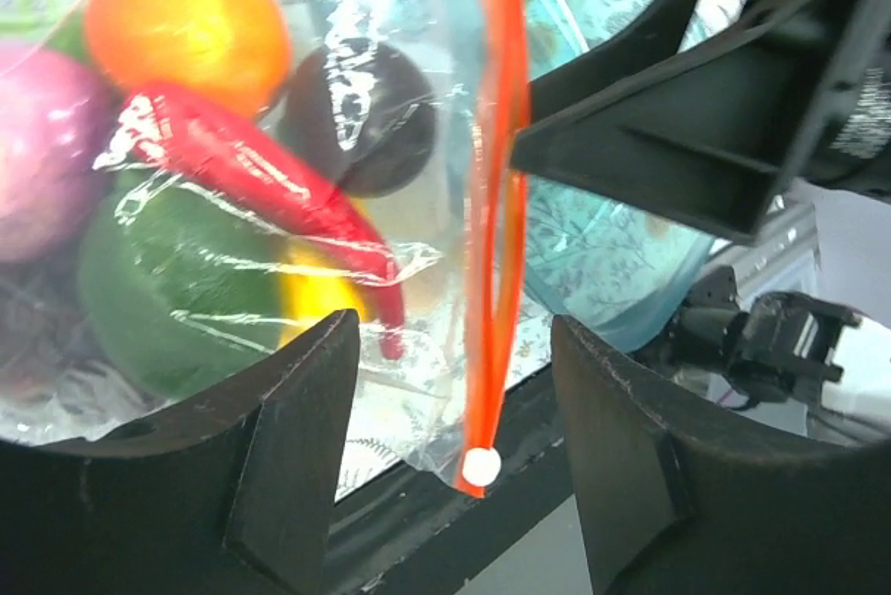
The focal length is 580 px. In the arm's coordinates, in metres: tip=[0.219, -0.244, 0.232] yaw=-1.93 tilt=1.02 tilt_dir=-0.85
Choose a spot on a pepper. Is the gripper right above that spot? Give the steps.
Pepper: pixel (173, 130)
Where the gripper would land: (304, 295)
Offset right in the image ≈ -0.048 m
Offset up in the image ≈ 0.059 m
Image right, in the arm's axes = (cos(yaw), sin(yaw)) = (cos(-1.93), sin(-1.93)) = (-0.352, -0.936)
Image up, in the arm's axes = (-sin(yaw), cos(yaw)) = (0.936, -0.352)
Move = offset right * image right + offset up * image up = -0.048 * (-0.352, -0.936) + 0.059 * (0.936, -0.352) = (0.072, 0.024) m
New position = tip + move = (0.219, -0.244) + (0.072, 0.024) = (0.291, -0.220) m
Length of the move = sqrt(0.072^2 + 0.024^2) = 0.076 m
Lined up (within 0.02 m)? 0.076 >= 0.02, so no
